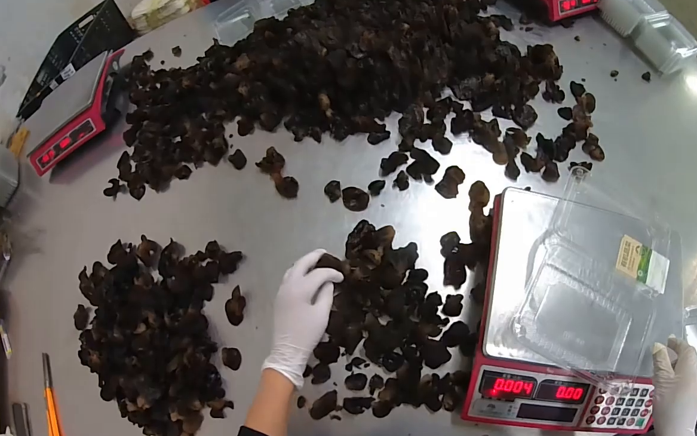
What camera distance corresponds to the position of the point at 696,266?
444 mm

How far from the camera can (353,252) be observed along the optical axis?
53.4 cm

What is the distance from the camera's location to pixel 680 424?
0.673 feet

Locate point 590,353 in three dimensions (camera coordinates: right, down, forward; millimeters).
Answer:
(286, 156, 346)

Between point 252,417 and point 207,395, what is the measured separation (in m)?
0.177

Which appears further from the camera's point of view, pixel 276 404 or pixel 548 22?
pixel 548 22

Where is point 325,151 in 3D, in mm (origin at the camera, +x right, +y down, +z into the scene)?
(-43, -119, 649)

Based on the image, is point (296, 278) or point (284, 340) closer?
point (284, 340)

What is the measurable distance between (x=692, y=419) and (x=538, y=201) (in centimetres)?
33.7

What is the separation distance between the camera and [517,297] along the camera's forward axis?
389mm

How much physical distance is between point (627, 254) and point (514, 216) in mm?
173

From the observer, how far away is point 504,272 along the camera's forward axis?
0.406 m

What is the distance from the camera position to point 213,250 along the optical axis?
0.596 m

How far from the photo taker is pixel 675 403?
0.697 ft

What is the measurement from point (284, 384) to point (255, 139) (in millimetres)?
476

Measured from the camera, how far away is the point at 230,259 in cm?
57.7

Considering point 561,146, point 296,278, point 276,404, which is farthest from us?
point 561,146

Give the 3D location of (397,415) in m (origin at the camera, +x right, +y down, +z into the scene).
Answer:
(0.061, 0.272, 0.452)

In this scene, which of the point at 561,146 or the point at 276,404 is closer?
the point at 276,404

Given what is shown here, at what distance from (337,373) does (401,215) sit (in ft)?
0.846

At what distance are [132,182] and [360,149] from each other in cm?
50.9

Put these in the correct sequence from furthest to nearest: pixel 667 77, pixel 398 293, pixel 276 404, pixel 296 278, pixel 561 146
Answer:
pixel 667 77, pixel 561 146, pixel 398 293, pixel 296 278, pixel 276 404

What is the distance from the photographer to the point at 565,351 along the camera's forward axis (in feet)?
1.158
